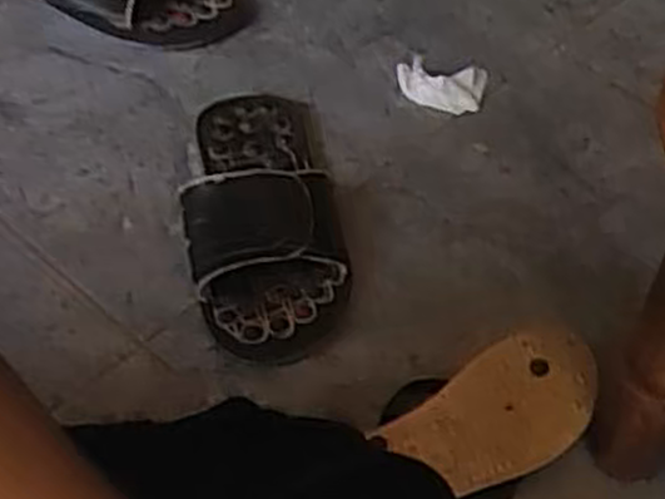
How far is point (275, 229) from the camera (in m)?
0.765
